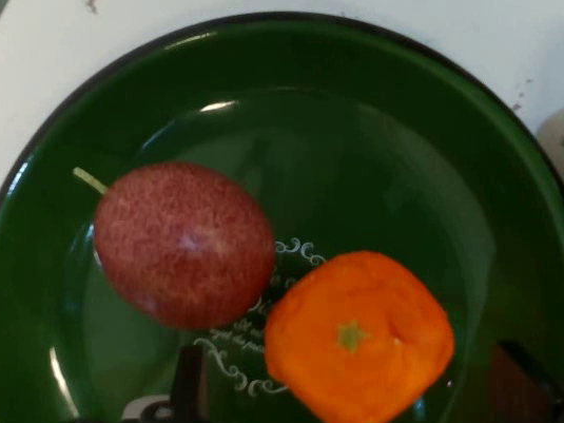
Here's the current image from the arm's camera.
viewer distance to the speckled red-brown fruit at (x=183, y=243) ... 21 cm.
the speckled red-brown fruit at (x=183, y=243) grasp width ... 6 cm.
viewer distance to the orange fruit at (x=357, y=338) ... 20 cm.
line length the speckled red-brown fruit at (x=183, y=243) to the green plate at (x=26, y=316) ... 9 cm.
